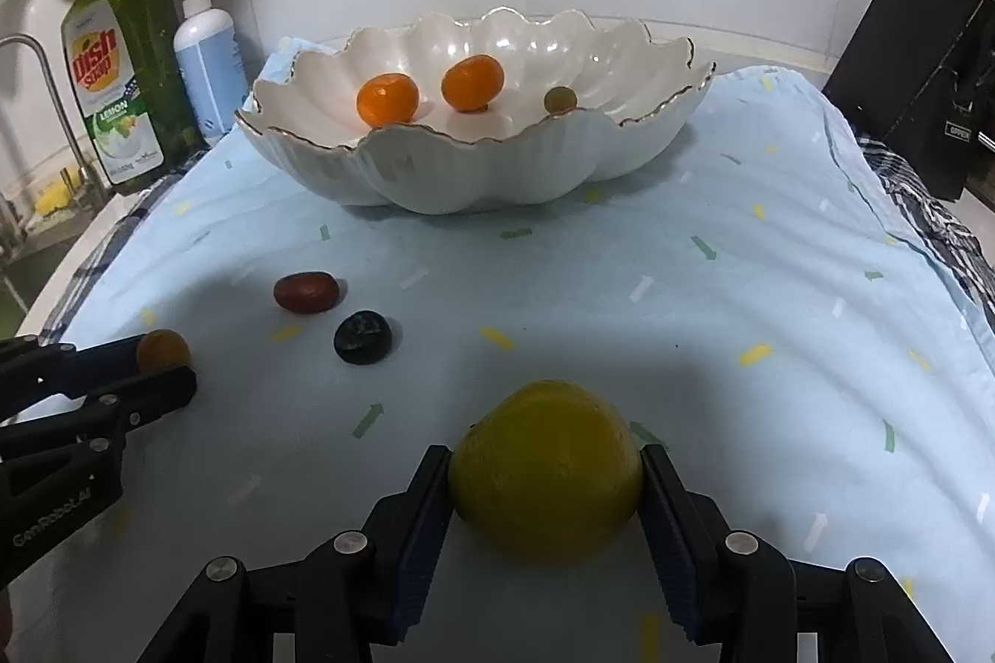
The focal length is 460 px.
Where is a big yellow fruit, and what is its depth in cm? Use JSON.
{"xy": [546, 480], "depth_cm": 9.2}
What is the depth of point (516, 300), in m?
0.184
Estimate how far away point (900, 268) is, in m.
0.203
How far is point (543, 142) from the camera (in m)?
0.158
